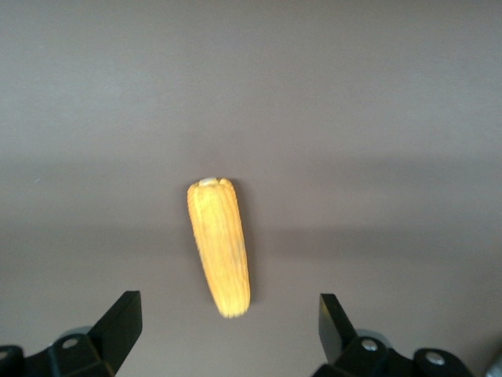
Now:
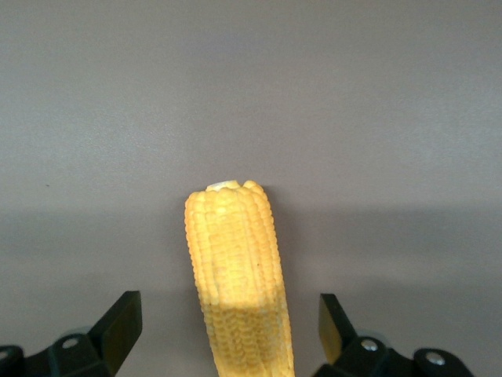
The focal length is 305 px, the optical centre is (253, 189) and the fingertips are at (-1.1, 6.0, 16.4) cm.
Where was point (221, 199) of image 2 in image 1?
[207, 192]
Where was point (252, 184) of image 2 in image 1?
[225, 181]
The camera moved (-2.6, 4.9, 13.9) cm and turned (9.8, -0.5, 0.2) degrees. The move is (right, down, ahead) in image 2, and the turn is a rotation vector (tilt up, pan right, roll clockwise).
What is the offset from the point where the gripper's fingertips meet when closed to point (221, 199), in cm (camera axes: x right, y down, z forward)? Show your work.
Same point in image 1: (207, 192)
Lens distortion: small
Without the rotation = (207, 192) rotated by (-9.8, 0.5, -0.2) degrees = (209, 245)
Parallax in y = 245 - 199 = 46 px
Pixels from centre = 245 - 189 = 56 px
Depth = (focal length * move down - pixels from centre * move ahead) / parallax = (305 * 4.9 - 56 * 13.9) / 46 = (1494.5 - 778.4) / 46 = 716.1 / 46 = 15.6 cm
Right of the camera = (x - centre x) * depth / focal length = (221 - 253) * 15.6 / 305 = -1.6 cm
Down from the camera = (y - centre y) * depth / focal length = (199 - 189) * 15.6 / 305 = 0.5 cm
Offset = (right, down, depth) - fingertips = (-1.6, 0.5, 15.6) - (-1.1, 6.0, 16.4) = (-0.5, -5.5, -0.8) cm
Would closing now pinch that exact spot? no
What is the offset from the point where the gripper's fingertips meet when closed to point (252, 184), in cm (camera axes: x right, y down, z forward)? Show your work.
Same point in image 1: (225, 181)
Lens distortion: small
Without the rotation = (225, 181) rotated by (-9.8, 0.5, -0.2) degrees = (227, 234)
Parallax in y = 234 - 184 = 50 px
Pixels from centre = 234 - 189 = 45 px
Depth = (focal length * move down - pixels from centre * move ahead) / parallax = (305 * 4.9 - 45 * 13.9) / 50 = (1494.5 - 625.5) / 50 = 869 / 50 = 17.4 cm
Right of the camera = (x - centre x) * depth / focal length = (252 - 253) * 17.4 / 305 = -0.1 cm
Down from the camera = (y - centre y) * depth / focal length = (184 - 189) * 17.4 / 305 = -0.3 cm
Offset = (right, down, depth) - fingertips = (-0.1, -0.3, 17.4) - (-1.1, 6.0, 16.4) = (1.0, -6.3, 1.0) cm
Would closing now pinch that exact spot? no
